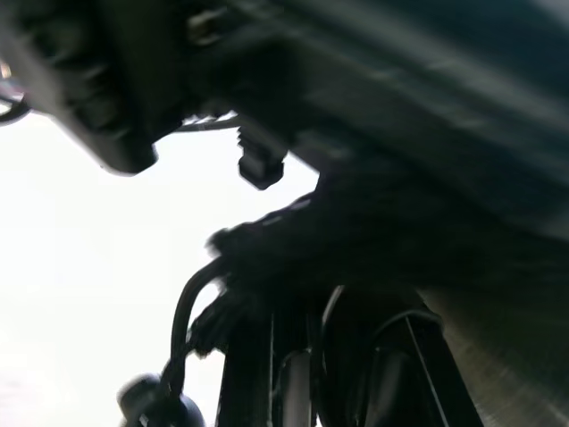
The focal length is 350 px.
Q: I'd like the distance from the camera to point (375,377). Answer in inches.
A: roughly 2.4 inches
Q: How far is point (220,327) from where the picture was taken? Answer in inches.
A: roughly 2.6 inches
Q: what's the real distance point (518,283) to point (375,377)
Answer in inches.
A: roughly 1.6 inches
Q: What's the depth to point (496,109)? Answer in inches.
A: roughly 3.0 inches
